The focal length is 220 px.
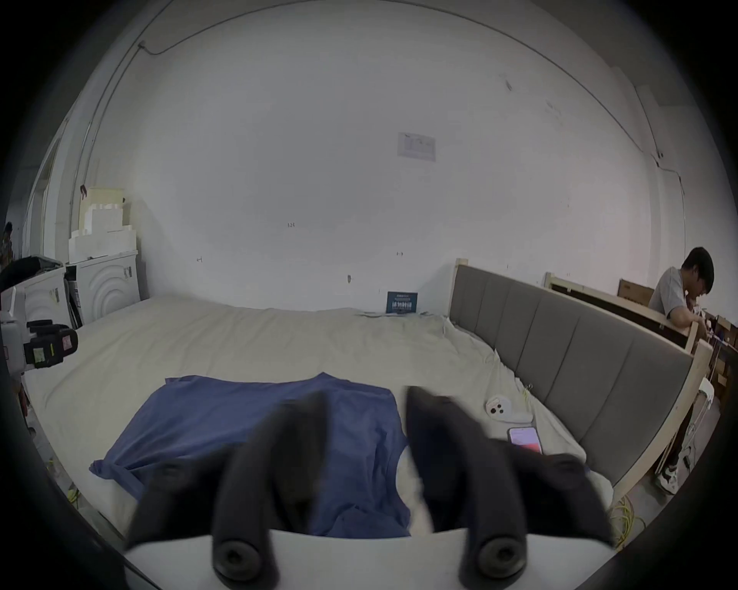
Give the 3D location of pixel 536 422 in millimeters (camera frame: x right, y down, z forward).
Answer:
(408, 310, 369)

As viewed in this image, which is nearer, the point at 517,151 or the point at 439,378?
the point at 439,378

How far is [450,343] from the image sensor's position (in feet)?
2.660

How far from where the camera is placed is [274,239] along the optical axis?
1.123 m

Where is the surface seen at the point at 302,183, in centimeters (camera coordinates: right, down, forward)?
(-36.6, -61.6, 105.7)

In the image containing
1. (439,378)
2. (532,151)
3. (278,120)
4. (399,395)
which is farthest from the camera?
(532,151)

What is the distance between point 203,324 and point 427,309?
1.202 metres

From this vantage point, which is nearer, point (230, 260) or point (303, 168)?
point (303, 168)

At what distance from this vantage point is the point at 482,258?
4.012 feet

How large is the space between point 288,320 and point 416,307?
720 mm

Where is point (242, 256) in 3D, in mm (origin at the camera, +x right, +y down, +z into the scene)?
(-741, -233, 1129)

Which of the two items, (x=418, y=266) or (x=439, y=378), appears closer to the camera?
(x=439, y=378)

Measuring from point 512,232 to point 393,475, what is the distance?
145.0 centimetres

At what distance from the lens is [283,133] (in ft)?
3.166

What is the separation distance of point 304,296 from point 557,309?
1162 millimetres

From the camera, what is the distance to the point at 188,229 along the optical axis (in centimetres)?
105.4

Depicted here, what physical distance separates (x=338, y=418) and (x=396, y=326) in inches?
24.56

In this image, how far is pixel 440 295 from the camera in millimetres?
1263

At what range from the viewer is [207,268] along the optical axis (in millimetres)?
1127

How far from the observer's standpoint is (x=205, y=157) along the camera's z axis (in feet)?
3.098

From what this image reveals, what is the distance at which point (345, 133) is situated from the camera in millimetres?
995

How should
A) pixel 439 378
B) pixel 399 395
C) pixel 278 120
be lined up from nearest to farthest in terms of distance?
pixel 399 395 → pixel 439 378 → pixel 278 120

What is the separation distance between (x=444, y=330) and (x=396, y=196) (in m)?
0.744
